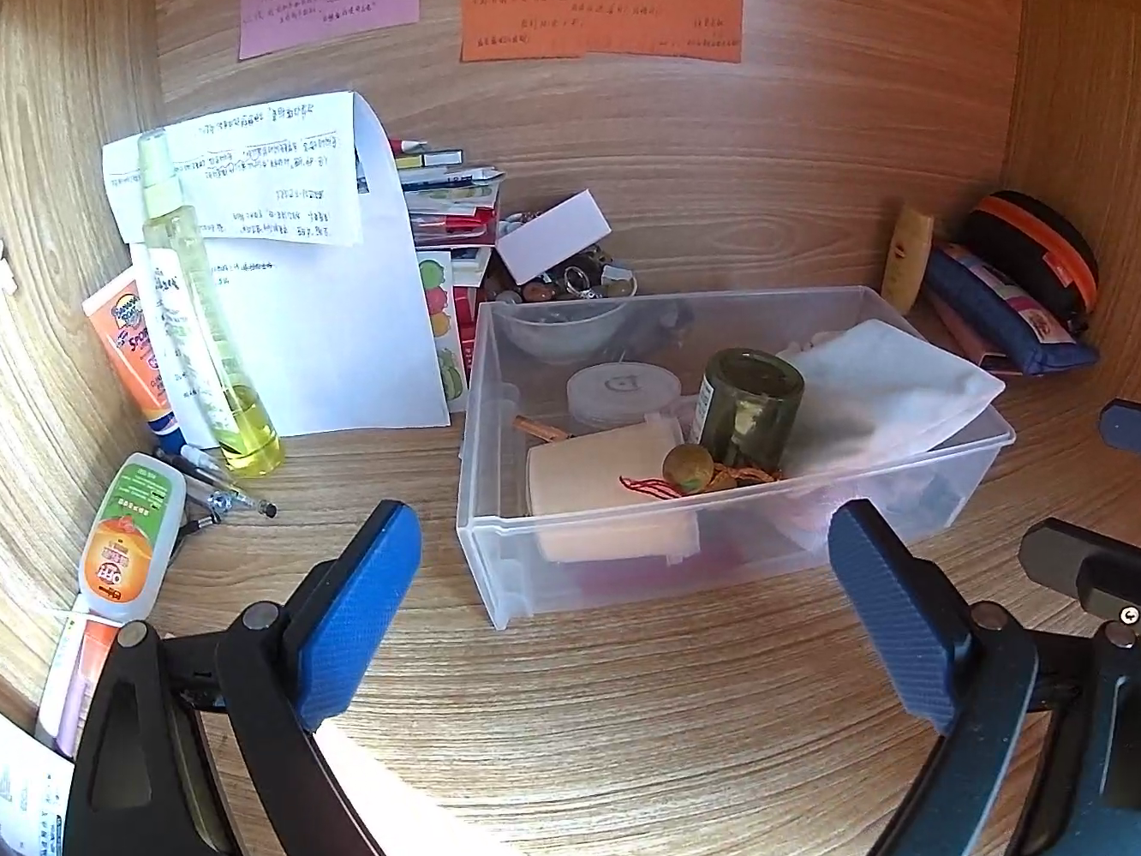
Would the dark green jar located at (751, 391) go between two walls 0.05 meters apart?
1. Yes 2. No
1
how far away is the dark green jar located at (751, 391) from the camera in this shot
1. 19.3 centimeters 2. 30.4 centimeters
1
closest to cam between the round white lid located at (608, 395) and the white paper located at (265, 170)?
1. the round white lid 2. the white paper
2
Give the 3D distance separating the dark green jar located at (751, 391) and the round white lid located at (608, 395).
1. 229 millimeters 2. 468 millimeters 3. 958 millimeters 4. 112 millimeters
4
